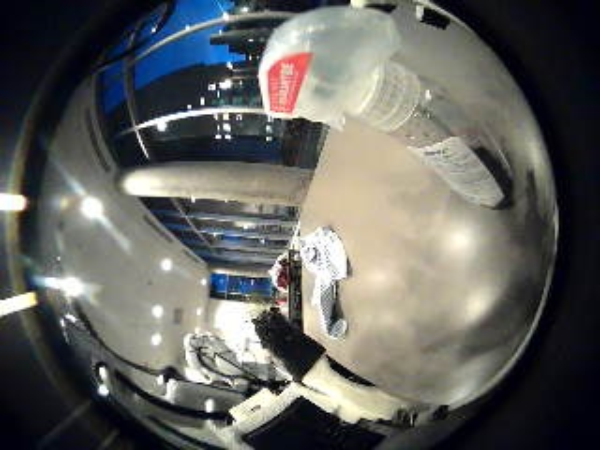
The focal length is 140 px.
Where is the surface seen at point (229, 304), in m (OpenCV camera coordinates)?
(-3.249, 3.868, 5.604)

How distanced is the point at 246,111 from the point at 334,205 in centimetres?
182.4

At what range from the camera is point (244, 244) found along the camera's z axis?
524.7cm

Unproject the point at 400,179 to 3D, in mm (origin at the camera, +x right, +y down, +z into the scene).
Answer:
(195, -83, 231)

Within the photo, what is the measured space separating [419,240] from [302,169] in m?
1.992

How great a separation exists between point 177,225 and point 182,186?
320.3cm

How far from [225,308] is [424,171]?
758.5 cm

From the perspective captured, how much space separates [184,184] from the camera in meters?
1.640

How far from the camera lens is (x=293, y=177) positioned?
189.4 centimetres

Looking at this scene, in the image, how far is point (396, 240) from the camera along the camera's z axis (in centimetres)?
23.4

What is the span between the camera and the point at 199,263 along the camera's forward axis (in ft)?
16.614

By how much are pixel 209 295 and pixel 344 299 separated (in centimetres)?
750.4

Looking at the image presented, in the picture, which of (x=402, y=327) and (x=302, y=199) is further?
(x=302, y=199)

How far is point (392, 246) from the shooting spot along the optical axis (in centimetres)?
24.1

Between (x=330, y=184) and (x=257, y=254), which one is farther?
(x=257, y=254)

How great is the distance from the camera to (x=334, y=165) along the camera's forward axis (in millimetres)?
577

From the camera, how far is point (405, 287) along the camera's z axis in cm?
19.1

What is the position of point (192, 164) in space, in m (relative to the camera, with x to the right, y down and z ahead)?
(-1.579, -0.851, 1.679)

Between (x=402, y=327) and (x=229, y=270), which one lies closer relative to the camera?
(x=402, y=327)

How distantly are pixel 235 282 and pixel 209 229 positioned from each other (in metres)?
3.444

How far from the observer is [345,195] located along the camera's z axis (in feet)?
1.530

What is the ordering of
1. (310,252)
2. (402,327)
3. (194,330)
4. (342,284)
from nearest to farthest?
1. (402,327)
2. (342,284)
3. (310,252)
4. (194,330)

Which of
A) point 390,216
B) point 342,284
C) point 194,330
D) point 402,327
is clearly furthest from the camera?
point 194,330
